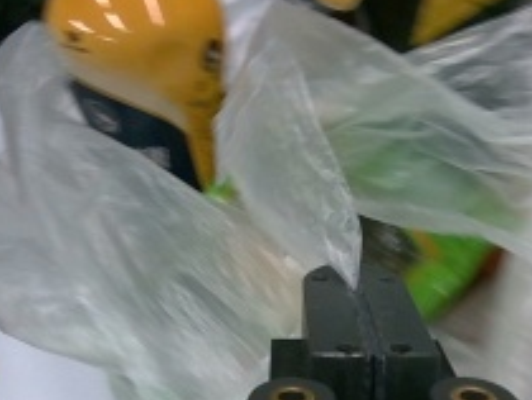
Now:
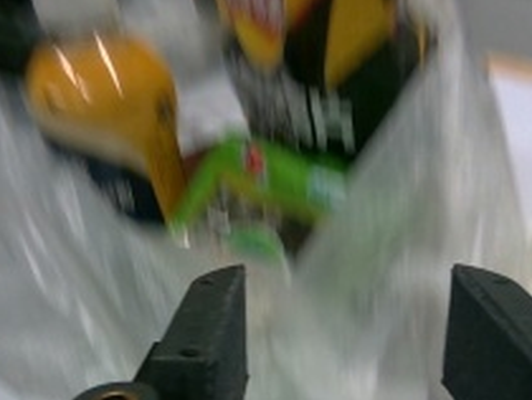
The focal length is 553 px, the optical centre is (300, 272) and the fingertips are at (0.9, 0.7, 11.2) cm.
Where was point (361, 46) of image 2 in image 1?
[466, 11]
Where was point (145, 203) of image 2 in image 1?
[180, 158]
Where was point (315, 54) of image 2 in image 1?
[403, 15]
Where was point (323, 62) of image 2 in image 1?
[411, 25]
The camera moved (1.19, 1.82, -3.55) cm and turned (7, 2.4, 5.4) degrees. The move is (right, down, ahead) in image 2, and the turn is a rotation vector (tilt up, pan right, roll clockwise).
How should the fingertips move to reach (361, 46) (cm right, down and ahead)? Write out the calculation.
Match in image 1: (466, 11)
Lens distortion: small
Without the rotation = (466, 11) rotated by (-7, -2.4, -5.4) degrees = (413, 79)
Disparity in x = 413 - 361 = 52 px
Pixels from centre = 413 - 300 = 113 px
Depth = (focal length * move right - pixels from centre * move ahead) / disparity = (553 * 1.19 - 113 * (-3.55)) / 52 = (658.07 - (-401.15)) / 52 = 1059.22 / 52 = 20.4 cm
Right of the camera = (x - centre x) * depth / focal length = (361 - 300) * 20.4 / 553 = 2.3 cm
Down from the camera = (y - centre y) * depth / focal length = (46 - 272) * 20.4 / 553 = -8.3 cm
Offset = (right, down, depth) - fingertips = (2.3, -8.3, 20.4) - (0.9, 0.7, 11.2) = (1.4, -9.0, 9.2) cm
Between the fingers? no
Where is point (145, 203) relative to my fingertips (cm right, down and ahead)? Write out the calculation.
Match in image 1: (180, 158)
Lens distortion: small
Without the rotation = (180, 158) rotated by (-7, -2.4, -5.4) degrees = (151, 239)
Disparity in y = 239 - 203 = 36 px
Pixels from centre = 239 - 272 = -33 px
Depth = (focal length * move down - pixels from centre * move ahead) / disparity = (553 * 1.82 - (-33) * (-3.55)) / 36 = (1006.46 - 117.15) / 36 = 889.31 / 36 = 24.7 cm
Right of the camera = (x - centre x) * depth / focal length = (145 - 300) * 24.7 / 553 = -6.9 cm
Down from the camera = (y - centre y) * depth / focal length = (203 - 272) * 24.7 / 553 = -3.1 cm
Offset = (right, down, depth) - fingertips = (-6.9, -3.1, 24.7) - (0.9, 0.7, 11.2) = (-7.8, -3.8, 13.5) cm
Between the fingers? no
